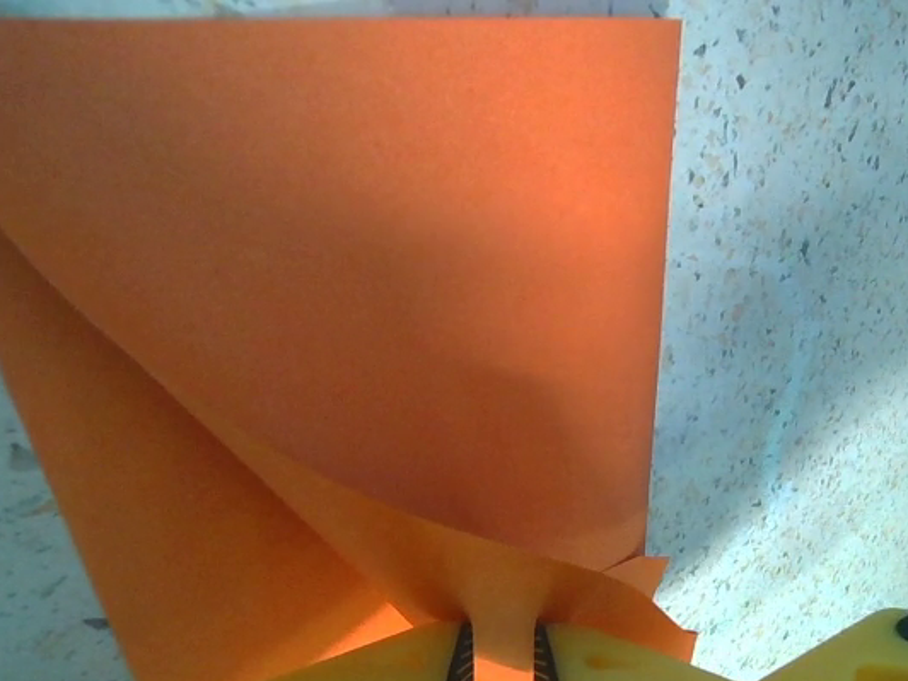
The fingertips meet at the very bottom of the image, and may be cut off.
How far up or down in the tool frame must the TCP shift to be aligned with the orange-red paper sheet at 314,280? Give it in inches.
Up 2.0 in.
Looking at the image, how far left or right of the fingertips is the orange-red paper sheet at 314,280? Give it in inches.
Left 0.9 in.
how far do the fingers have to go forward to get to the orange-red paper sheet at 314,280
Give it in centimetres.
Around 0.6 cm.
